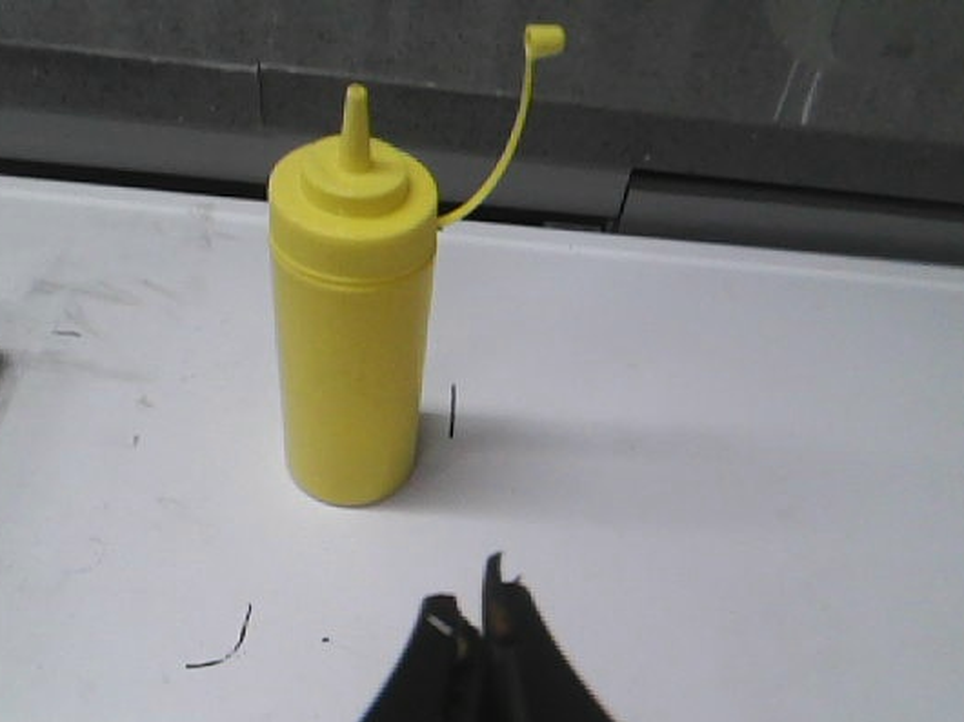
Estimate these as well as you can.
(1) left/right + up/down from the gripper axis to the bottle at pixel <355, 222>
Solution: You'd move 4.1 cm left and 2.6 cm up.
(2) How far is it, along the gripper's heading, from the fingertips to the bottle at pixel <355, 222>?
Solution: 20.8 cm more.
